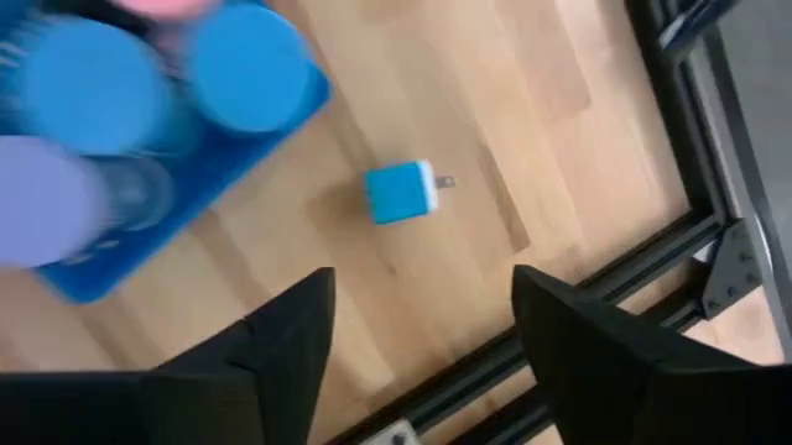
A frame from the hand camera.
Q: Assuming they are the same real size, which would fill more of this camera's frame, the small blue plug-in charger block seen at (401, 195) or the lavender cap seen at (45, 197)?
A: the lavender cap
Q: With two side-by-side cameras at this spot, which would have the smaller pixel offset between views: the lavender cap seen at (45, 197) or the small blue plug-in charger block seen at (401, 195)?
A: the small blue plug-in charger block
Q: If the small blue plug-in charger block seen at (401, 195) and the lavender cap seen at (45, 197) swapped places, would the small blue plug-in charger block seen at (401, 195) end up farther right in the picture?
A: no
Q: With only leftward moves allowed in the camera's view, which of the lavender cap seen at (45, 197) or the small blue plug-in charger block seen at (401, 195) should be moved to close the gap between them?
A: the small blue plug-in charger block
